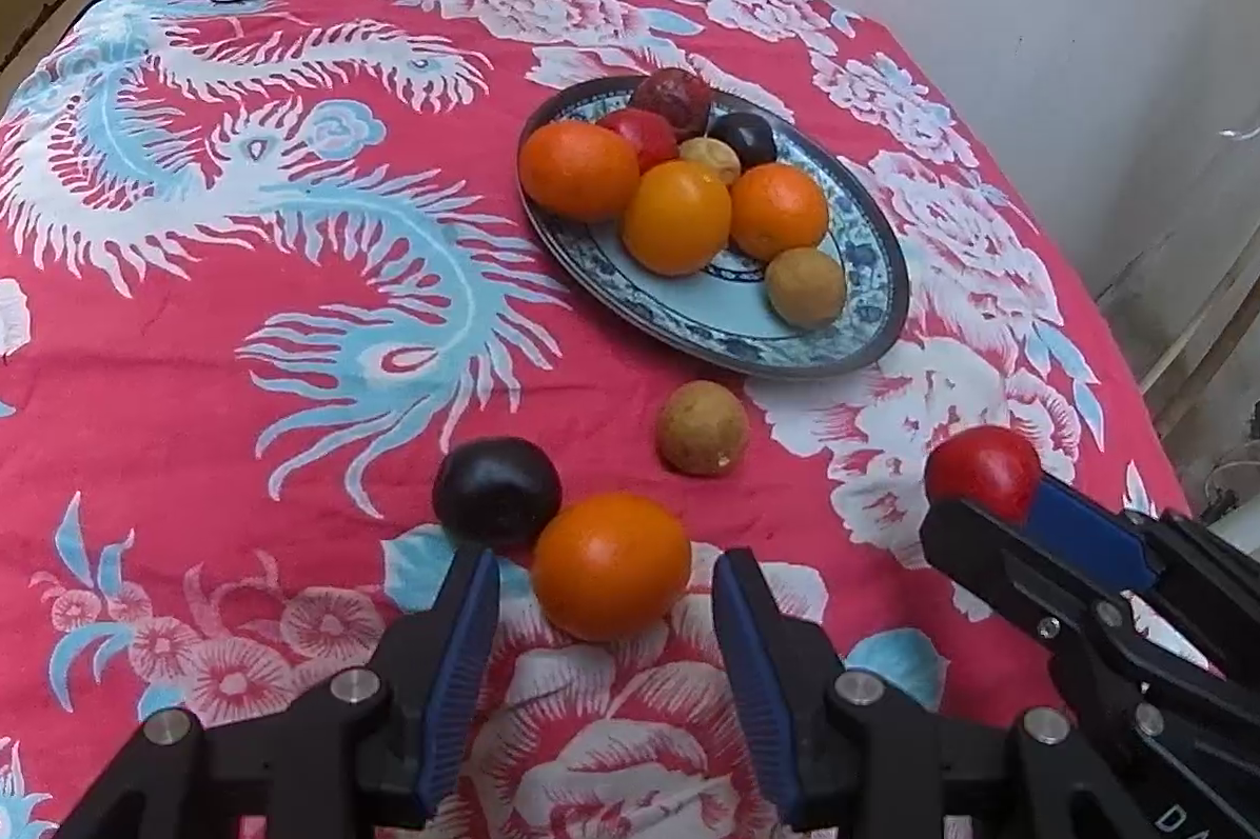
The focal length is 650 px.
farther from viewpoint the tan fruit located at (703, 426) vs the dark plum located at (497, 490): The tan fruit
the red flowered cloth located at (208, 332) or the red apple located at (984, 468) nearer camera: The red apple
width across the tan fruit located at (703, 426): 2.4 centimetres
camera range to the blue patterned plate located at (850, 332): 20.5 centimetres
